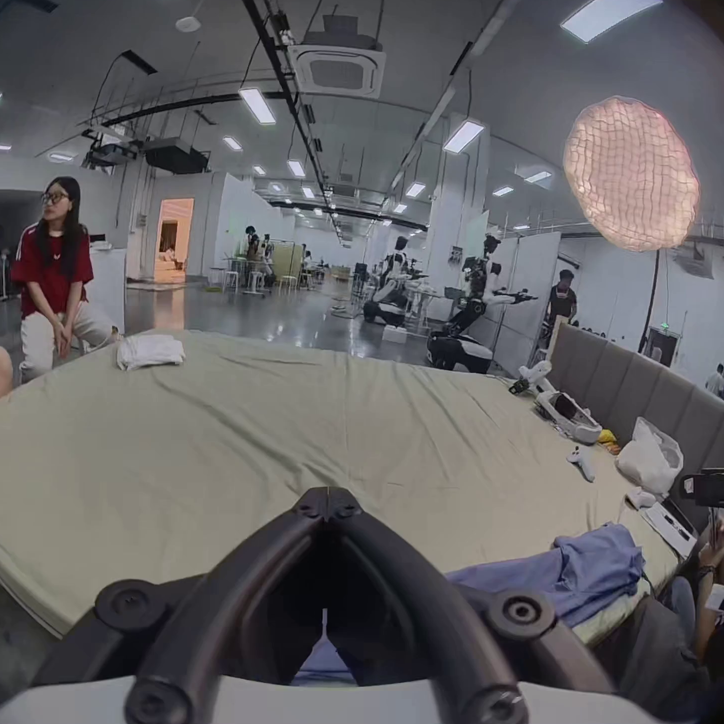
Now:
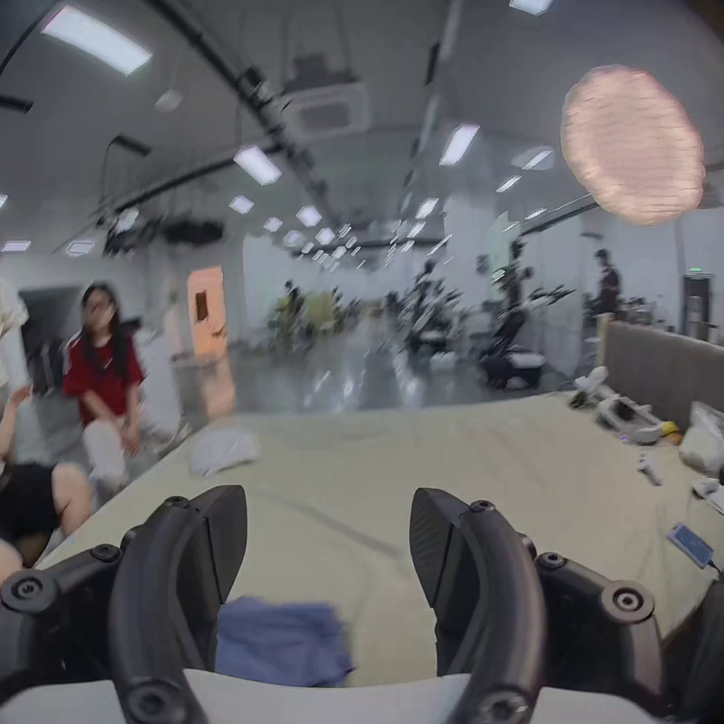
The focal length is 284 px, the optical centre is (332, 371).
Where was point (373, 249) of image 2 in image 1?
[352, 218]
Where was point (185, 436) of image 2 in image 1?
[117, 338]
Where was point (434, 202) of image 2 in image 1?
[424, 186]
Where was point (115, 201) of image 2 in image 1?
[106, 113]
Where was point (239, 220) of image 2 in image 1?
[225, 158]
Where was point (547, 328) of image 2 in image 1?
[504, 328]
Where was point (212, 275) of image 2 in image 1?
[186, 206]
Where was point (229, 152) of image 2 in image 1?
[232, 87]
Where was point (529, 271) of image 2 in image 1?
[497, 268]
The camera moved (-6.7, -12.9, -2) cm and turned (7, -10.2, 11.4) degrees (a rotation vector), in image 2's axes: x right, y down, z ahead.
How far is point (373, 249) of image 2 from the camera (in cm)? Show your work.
In image 1: (352, 218)
Lens distortion: too large to triangulate
Estimated depth ≈ 689.8 cm
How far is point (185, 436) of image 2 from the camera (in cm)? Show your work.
In image 1: (117, 338)
Lens distortion: too large to triangulate
Estimated depth ≈ 119.8 cm
